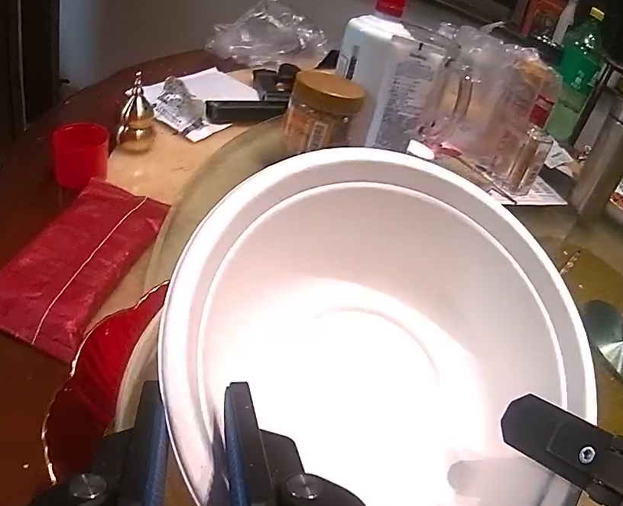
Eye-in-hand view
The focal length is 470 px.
The white bowl at pixel 378,338 lies at roughly 0.184 metres from the camera.
In camera coordinates, the white bottle at pixel 378,78 has a depth of 0.413 metres.
Of the red cup at pixel 79,154 and the red cloth at pixel 72,269, the more remote from the camera is the red cup.
A string stretched from the red cloth at pixel 72,269 to the spot at pixel 135,226 would measure 0.069 metres.
The extra depth of the spot at pixel 195,41 over the spot at pixel 58,218 is 1.272 metres.
The depth of the jar at pixel 324,108 is 0.428 metres.
In camera coordinates, the spot at pixel 98,398 has a depth of 0.185 metres.
Looking through the camera, the red plate at pixel 110,361 is about 0.200 metres away.
